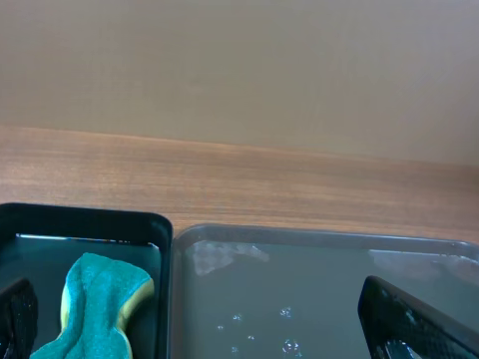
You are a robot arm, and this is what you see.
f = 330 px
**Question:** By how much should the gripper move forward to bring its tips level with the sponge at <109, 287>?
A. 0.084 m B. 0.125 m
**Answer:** B. 0.125 m

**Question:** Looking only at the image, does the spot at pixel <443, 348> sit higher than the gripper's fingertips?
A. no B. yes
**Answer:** A. no

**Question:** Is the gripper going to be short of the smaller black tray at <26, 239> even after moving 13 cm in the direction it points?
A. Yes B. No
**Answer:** A. Yes

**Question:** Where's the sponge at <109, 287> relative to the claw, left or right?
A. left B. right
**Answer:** A. left

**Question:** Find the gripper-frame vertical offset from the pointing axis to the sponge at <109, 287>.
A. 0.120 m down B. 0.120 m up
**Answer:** A. 0.120 m down

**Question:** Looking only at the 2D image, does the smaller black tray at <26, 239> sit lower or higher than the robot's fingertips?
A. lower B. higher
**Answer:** B. higher

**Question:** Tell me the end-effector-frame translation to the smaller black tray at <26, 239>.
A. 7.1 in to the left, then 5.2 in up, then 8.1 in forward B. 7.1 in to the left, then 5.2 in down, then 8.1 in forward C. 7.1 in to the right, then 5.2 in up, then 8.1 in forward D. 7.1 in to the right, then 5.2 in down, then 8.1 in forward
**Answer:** B. 7.1 in to the left, then 5.2 in down, then 8.1 in forward

